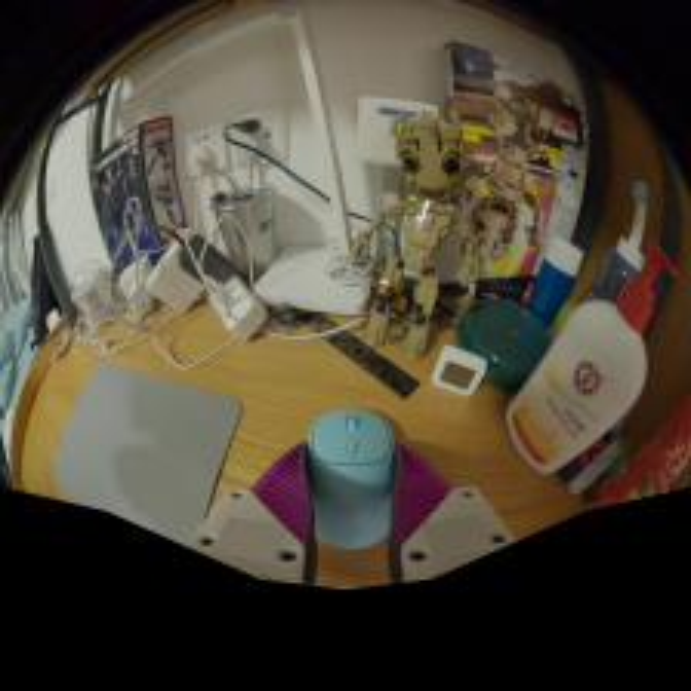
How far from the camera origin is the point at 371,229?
0.26 m

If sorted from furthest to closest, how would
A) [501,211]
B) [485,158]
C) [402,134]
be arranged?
1. [501,211]
2. [485,158]
3. [402,134]

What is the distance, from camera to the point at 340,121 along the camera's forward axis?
0.26 meters

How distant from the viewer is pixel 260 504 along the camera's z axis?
0.09m

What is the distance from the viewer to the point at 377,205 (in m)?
0.33

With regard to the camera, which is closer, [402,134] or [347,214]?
[402,134]

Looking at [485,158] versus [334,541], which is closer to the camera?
[334,541]

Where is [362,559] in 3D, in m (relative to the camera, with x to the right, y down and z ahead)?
(0.011, 0.147, 0.139)

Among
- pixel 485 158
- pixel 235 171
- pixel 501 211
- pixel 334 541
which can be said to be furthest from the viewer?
pixel 235 171

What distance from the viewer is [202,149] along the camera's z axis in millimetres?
282

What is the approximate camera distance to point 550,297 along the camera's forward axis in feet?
0.81

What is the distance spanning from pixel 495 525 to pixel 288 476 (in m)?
0.09

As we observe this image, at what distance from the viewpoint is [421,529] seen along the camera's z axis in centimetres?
7.7

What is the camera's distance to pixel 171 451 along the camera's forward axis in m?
0.19

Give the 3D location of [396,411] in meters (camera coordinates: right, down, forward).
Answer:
(0.044, 0.058, 0.228)

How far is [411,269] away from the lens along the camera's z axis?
25.0cm

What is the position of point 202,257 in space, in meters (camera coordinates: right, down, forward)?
(-0.150, -0.091, 0.242)

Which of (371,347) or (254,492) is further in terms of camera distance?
(371,347)

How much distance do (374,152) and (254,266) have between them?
21.2 cm

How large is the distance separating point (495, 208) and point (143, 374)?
1.485ft

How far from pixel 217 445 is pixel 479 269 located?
1.148 ft

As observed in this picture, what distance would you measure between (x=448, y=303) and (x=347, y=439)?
240 millimetres

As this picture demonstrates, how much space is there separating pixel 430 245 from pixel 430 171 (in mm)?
73
